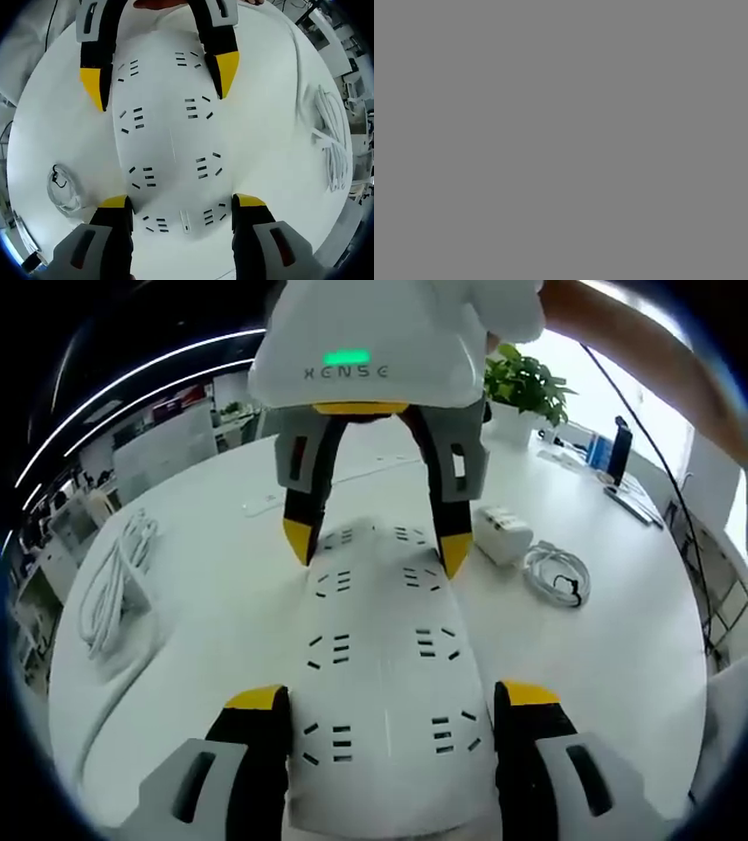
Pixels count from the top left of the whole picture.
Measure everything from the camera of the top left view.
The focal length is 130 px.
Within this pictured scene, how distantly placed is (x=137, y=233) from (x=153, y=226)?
0.184 feet

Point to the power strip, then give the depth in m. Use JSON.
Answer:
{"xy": [170, 135], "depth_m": 0.097}

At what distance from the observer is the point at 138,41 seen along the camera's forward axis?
94mm

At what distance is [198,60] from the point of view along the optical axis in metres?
0.104

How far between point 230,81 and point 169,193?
10.7 cm

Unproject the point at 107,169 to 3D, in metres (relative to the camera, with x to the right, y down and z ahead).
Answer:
(-0.085, 0.032, 0.119)

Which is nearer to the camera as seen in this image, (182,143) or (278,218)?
(182,143)

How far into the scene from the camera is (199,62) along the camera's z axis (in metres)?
0.105

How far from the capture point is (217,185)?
0.332 ft

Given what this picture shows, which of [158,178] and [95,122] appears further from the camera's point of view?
[95,122]

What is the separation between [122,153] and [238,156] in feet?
0.374

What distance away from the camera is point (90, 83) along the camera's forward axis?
7.8 cm

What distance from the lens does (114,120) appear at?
9.8 centimetres

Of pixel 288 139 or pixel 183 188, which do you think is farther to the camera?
pixel 288 139

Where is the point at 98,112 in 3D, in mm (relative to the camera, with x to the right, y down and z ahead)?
(-97, -32, 118)

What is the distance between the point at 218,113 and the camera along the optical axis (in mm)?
107

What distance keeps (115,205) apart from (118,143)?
0.050 metres

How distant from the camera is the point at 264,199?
13.4 cm
